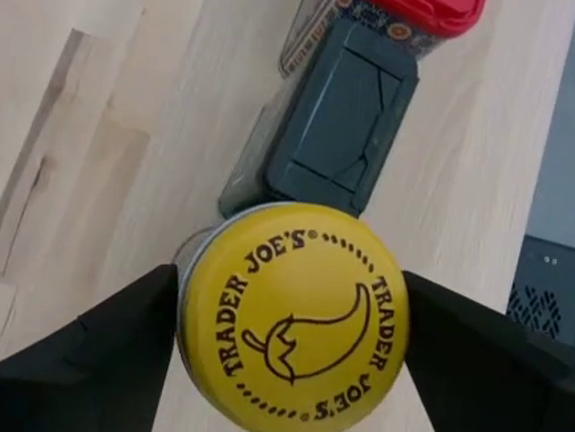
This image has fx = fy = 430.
depth separation the yellow jar near x=292, y=319 to the spot at pixel x=477, y=216 (centimetres) ... 15
measured distance the black tin near x=341, y=110 to the yellow jar near x=292, y=319 (centimetres) ... 6
camera range to the spot at pixel x=36, y=112 (centimetres) ... 30
the black tin near x=341, y=110 observed depth (centimetres) ... 12
depth reading for the spot at pixel x=149, y=318 (centimetres) ... 8
distance camera to the spot at pixel x=96, y=344 (centimetres) ... 6
lens-to-spot at pixel x=377, y=294 distance (centimetres) ... 9
